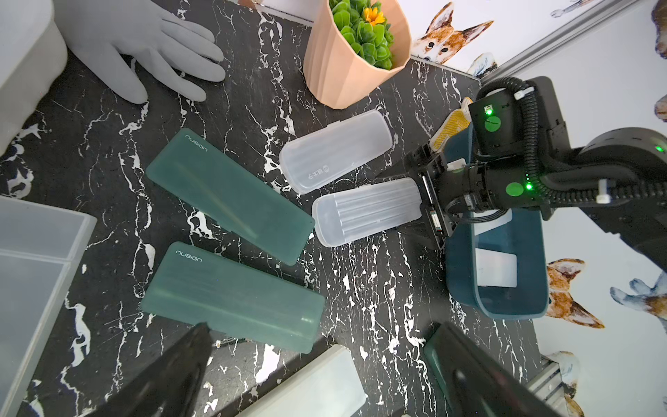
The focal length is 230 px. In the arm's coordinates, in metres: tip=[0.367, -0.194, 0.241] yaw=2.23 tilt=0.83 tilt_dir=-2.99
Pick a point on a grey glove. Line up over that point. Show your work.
Grey glove: at (105, 28)
Where the gripper would land: (243, 287)
Error right in the picture ≈ -0.163 m
Error up in the picture ≈ 0.257 m
Picture right, in the arm's axes = (cos(yaw), sin(yaw)) = (cos(2.23), sin(2.23)) = (-0.612, 0.790)
Picture up, in the arm's axes = (-sin(yaw), cos(yaw)) = (-0.790, -0.612)
Move = error right × picture right + error up × picture up = -0.163 × (-0.612, 0.790) + 0.257 × (-0.790, -0.612) = (-0.103, -0.286) m
Goal = tip + move = (0.367, -0.194) + (-0.103, -0.286) = (0.264, -0.480) m
Distance to move = √((-0.103)² + (-0.286)²) = 0.304 m
Lined up already (within 0.02 m)? 0.304 ≥ 0.02, so no
